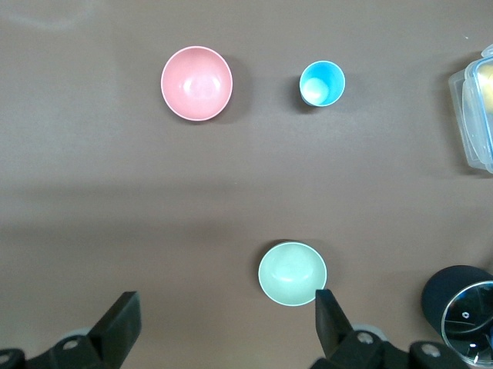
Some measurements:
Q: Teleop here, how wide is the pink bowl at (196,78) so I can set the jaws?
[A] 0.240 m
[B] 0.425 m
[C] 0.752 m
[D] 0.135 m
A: D
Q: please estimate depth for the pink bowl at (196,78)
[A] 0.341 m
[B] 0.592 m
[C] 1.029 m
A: B
